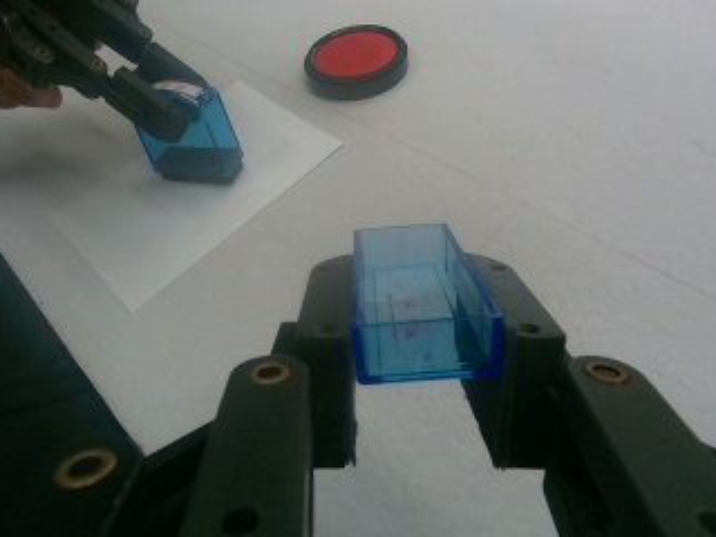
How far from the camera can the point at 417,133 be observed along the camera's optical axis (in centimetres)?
28.2

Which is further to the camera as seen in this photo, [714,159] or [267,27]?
[267,27]

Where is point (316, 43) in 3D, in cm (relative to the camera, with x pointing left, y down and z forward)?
(2.8, -15.5, 33.3)

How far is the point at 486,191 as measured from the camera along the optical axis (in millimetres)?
248

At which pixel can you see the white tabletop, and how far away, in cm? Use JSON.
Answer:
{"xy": [618, 168], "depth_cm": 24.3}

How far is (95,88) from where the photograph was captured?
23.5 cm

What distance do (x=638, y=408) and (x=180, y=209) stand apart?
0.852 feet

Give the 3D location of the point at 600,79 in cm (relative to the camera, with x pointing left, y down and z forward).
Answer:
(-14.5, -11.3, 28.6)

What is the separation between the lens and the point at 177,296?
9.44 inches

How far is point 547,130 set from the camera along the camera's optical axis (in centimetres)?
26.7

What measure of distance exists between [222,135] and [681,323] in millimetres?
235

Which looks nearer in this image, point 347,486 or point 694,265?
point 347,486

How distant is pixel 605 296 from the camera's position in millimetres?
203

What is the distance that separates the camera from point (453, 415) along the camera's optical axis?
18.5 centimetres

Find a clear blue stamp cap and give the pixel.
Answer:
[421,307]

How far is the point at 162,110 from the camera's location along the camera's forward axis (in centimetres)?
24.0

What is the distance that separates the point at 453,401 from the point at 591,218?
113 mm

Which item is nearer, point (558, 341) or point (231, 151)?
point (558, 341)

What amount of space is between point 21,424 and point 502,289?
0.751ft
